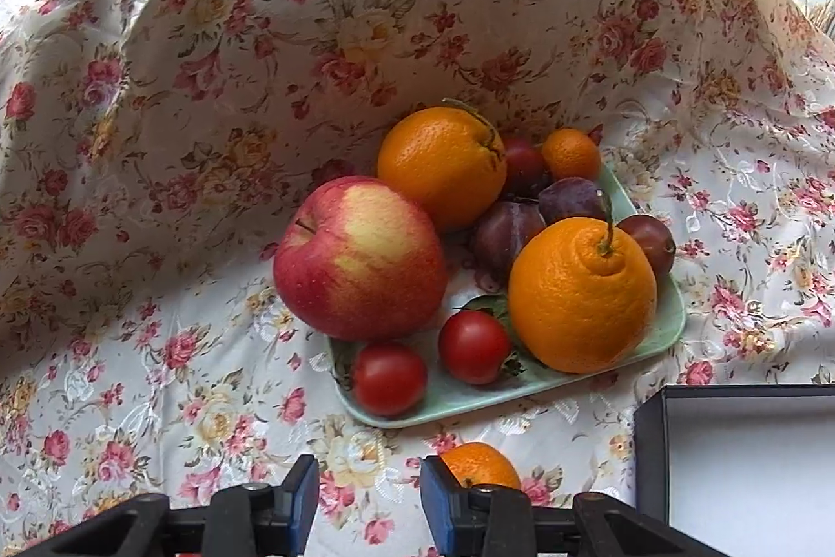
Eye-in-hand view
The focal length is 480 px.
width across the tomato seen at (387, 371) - 0.034 meters
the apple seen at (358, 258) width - 0.077 meters
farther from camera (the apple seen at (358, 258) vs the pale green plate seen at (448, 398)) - the pale green plate
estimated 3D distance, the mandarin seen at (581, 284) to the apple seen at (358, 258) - 0.088 meters
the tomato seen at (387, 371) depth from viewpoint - 0.211 meters
